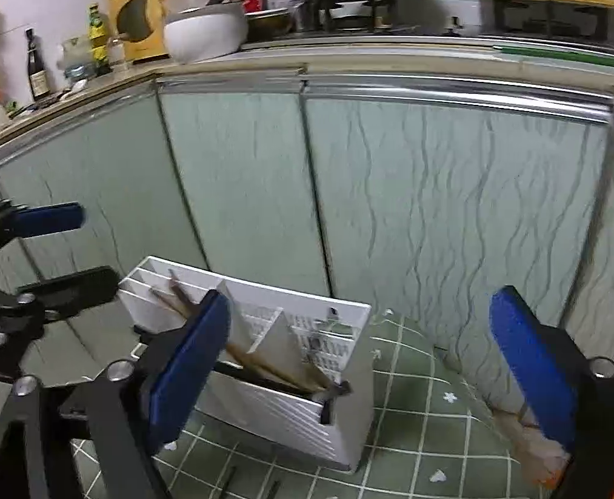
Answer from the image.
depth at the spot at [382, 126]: 0.495 m.
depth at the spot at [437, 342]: 0.675 m.
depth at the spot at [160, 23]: 0.903 m.
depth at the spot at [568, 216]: 0.389 m.
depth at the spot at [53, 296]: 0.137 m.
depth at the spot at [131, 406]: 0.076 m.
